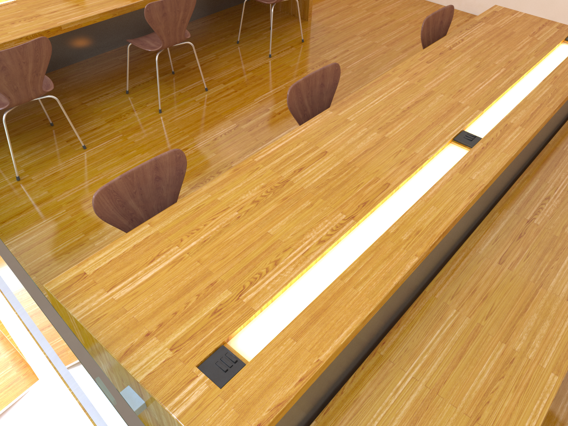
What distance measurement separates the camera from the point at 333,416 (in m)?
1.48

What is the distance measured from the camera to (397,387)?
1562 millimetres

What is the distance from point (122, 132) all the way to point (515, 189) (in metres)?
2.25

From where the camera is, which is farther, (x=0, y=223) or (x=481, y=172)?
(x=0, y=223)

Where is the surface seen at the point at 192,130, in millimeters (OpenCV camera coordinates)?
(-577, -524, 3111)

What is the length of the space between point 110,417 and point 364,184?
3.68 feet

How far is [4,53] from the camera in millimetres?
2319

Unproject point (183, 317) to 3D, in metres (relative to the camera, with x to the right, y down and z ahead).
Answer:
(-0.28, 0.29, 1.36)

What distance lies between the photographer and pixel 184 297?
4.62ft

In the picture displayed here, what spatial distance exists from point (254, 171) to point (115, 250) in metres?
0.59

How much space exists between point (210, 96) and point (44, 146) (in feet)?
3.67

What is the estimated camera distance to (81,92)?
3.41 meters

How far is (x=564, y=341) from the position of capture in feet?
5.61

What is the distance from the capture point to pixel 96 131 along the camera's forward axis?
3.06 metres

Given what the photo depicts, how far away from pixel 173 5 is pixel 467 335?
243 centimetres

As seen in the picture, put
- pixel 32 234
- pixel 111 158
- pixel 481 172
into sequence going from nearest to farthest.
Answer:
pixel 481 172, pixel 32 234, pixel 111 158

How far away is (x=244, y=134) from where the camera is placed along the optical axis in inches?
122

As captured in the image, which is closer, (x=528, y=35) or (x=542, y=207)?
(x=542, y=207)

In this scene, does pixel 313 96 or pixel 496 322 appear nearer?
pixel 496 322

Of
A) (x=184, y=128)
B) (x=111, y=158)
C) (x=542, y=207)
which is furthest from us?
(x=184, y=128)

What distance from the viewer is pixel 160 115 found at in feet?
10.6

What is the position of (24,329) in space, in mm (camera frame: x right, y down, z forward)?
(-1204, 542, 2285)

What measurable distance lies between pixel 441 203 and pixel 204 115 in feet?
6.37
